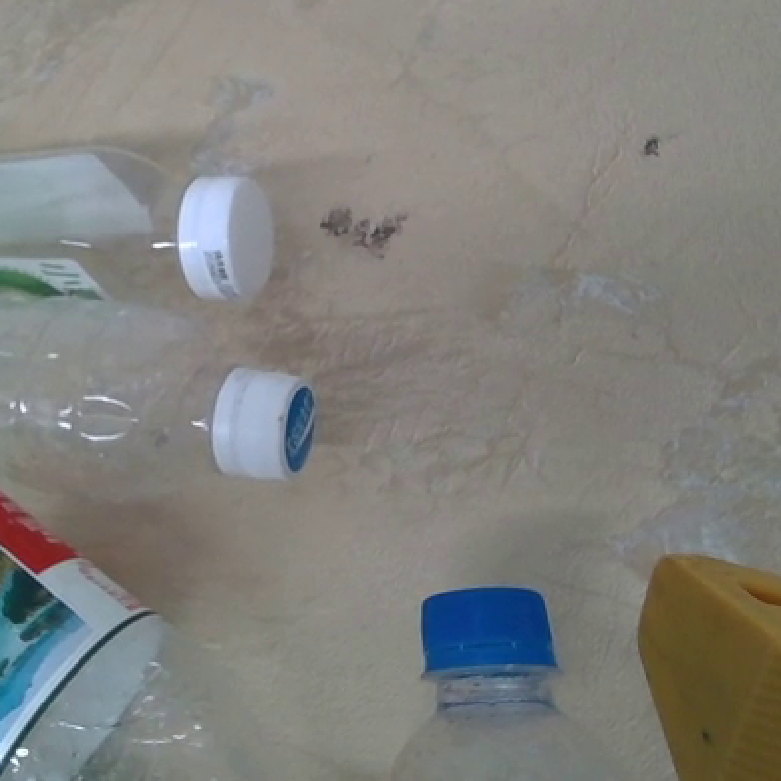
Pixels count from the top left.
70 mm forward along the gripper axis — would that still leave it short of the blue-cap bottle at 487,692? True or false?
False
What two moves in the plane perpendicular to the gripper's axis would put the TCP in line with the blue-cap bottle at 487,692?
Right by 44 mm and down by 81 mm
